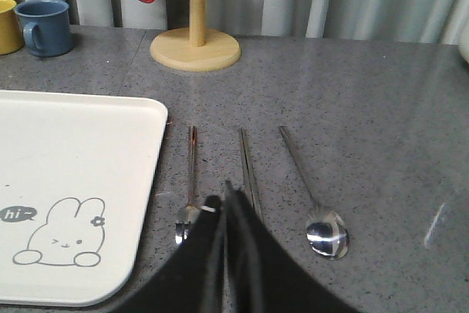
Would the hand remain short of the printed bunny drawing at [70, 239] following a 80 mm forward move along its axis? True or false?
true
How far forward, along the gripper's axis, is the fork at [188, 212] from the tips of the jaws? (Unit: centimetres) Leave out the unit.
19.6
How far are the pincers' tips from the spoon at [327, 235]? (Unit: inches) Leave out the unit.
9.7
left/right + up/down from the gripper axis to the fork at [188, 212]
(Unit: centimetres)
left: 3.3 and down: 13.1
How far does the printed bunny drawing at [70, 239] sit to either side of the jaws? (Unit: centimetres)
left: 12.8
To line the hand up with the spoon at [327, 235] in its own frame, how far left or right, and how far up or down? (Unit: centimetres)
right: 9.0 and down: 14.2
